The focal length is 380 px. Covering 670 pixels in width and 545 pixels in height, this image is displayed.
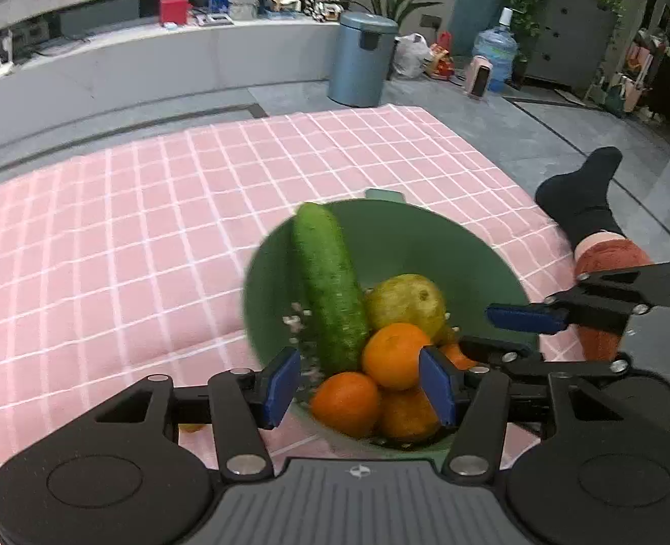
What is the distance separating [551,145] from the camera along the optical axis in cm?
168.9

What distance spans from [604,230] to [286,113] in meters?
1.336

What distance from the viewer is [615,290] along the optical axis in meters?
0.171

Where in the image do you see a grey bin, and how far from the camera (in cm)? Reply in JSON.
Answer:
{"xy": [362, 60], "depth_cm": 136.6}

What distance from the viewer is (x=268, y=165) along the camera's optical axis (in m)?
0.445

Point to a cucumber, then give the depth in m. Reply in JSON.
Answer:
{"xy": [329, 291], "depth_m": 0.242}

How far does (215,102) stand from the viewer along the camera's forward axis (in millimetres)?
1436

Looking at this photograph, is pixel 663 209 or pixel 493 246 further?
pixel 663 209

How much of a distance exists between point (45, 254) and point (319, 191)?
313 mm

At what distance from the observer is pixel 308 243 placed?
0.813ft

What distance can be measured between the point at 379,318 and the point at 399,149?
0.340 meters

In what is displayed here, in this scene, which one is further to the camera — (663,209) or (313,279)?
(663,209)

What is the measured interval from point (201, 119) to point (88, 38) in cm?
73.4

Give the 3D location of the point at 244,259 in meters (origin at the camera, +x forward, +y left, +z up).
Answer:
(0.337, 0.083, 0.012)

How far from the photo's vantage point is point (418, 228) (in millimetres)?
299

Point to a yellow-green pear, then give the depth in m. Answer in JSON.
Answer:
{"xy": [405, 304], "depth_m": 0.247}

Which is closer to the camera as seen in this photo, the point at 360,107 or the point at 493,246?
the point at 493,246

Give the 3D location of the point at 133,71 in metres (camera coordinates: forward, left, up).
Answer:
(1.237, 0.843, 0.815)

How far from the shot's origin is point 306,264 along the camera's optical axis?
24.9 centimetres

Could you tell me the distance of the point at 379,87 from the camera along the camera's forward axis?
1.502m

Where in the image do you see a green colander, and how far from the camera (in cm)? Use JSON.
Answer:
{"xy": [458, 250], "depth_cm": 29.1}

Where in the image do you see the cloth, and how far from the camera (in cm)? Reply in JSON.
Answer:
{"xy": [128, 255], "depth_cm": 32.3}

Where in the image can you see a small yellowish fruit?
[189,427]
